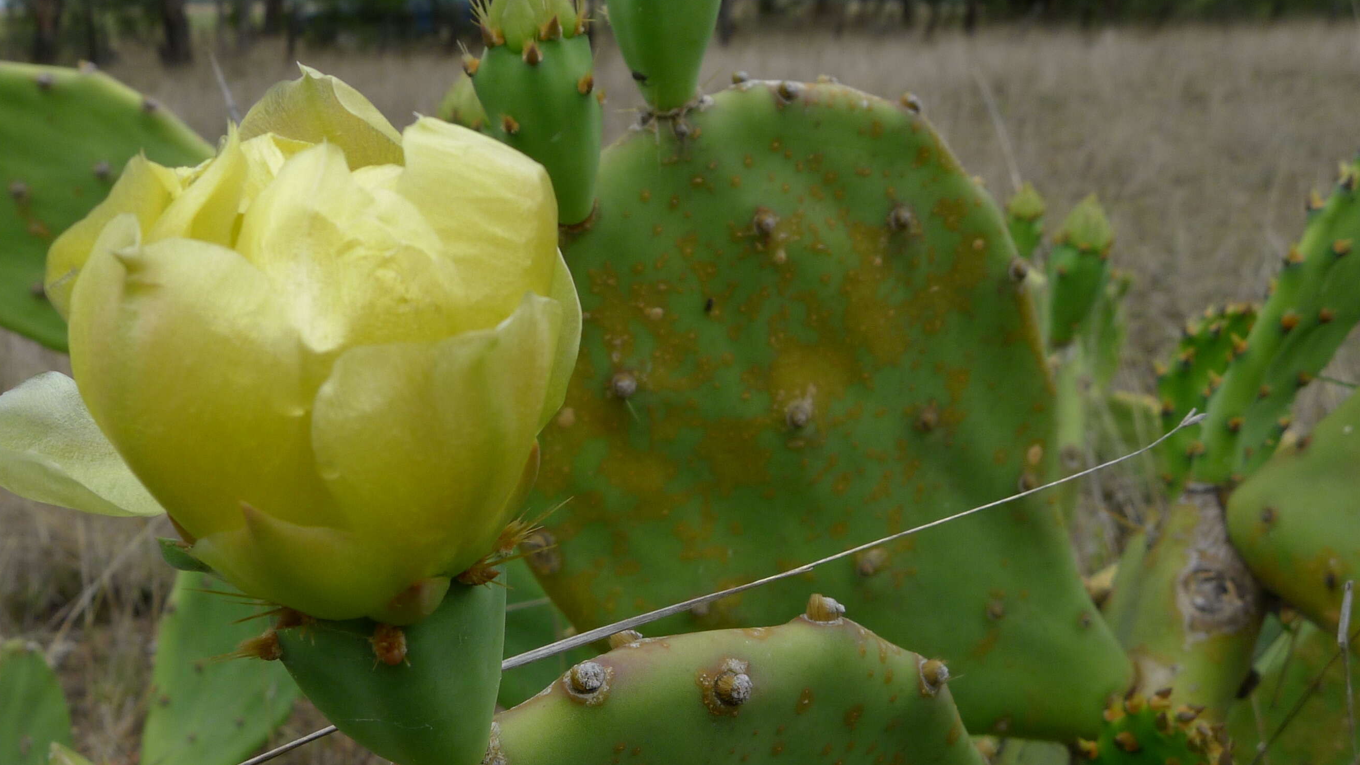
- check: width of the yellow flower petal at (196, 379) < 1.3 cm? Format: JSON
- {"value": false}
